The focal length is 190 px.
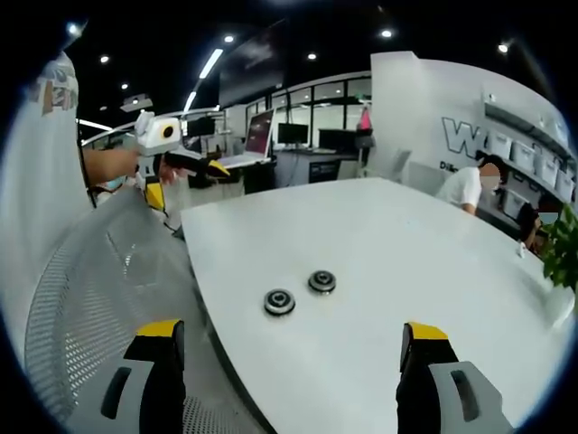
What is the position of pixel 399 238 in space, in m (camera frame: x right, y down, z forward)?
(0.287, 0.023, 0.449)

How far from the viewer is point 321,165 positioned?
217.8 cm

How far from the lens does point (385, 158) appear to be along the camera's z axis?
84.91 inches

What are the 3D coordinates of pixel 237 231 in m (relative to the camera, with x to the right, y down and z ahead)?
(-0.134, 0.004, 0.459)

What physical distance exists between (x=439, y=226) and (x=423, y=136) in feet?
6.220

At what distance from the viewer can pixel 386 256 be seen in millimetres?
378

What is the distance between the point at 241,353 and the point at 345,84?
399.0cm

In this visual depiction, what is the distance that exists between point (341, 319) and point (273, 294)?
0.343 feet

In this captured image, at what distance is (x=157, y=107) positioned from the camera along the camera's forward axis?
10.158ft

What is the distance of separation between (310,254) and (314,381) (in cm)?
24.8

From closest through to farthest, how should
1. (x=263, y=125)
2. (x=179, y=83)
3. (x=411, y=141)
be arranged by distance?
(x=263, y=125)
(x=411, y=141)
(x=179, y=83)

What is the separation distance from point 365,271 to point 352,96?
3.612m

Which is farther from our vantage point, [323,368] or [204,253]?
[204,253]

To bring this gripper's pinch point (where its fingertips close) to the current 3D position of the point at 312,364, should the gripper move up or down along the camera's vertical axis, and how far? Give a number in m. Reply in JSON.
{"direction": "down", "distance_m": 0.097}

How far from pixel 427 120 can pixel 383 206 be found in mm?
1963

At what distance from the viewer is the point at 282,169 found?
245.6 cm

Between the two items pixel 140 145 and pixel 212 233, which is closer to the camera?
pixel 140 145

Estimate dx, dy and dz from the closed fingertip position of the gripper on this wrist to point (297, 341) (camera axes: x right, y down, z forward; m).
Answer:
(0.004, 0.079, 0.087)

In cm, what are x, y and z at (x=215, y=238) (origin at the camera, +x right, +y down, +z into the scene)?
(-17.8, 2.1, 42.4)

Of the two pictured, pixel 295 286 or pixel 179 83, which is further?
pixel 179 83

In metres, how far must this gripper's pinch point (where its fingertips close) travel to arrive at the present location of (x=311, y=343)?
0.119

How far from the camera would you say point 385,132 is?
204.0 centimetres

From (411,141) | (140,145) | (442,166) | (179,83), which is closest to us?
(140,145)

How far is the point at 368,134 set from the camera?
2.144 metres

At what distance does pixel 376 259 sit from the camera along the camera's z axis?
370 mm

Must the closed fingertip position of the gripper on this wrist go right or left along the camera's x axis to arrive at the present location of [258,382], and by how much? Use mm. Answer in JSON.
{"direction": "left", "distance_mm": 40}

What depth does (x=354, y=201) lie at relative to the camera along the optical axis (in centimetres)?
68.4
